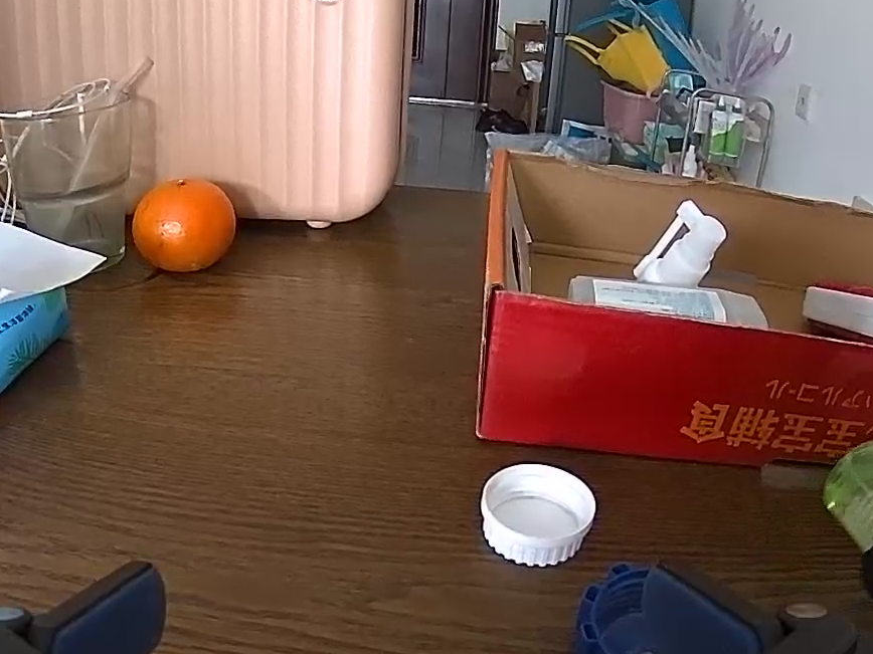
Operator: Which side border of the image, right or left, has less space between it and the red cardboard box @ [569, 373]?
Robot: right
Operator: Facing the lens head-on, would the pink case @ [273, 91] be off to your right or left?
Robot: right
